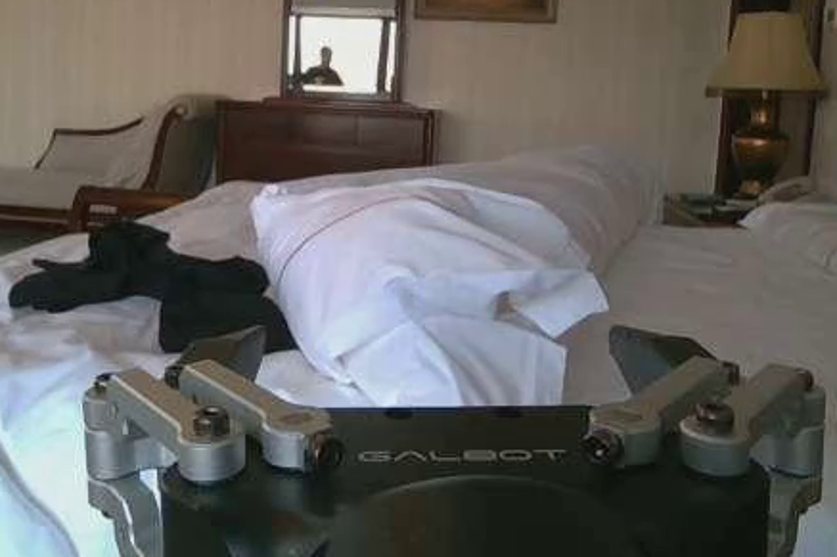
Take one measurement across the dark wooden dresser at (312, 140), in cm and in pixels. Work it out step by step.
True span: about 113.6 cm
Edges: (217, 140), (433, 140)
Span in the image = 433 - 217 = 216 px
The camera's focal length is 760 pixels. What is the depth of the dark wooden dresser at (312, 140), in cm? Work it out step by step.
Distance = focal length * true span / span in the image = 760 * 113.6 / 216 = 399.7 cm
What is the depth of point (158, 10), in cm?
441.9
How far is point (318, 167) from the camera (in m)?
3.919
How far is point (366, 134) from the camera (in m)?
3.883
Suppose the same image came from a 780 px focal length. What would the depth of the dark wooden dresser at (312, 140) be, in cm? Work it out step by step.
Distance = focal length * true span / span in the image = 780 * 113.6 / 216 = 410.2 cm
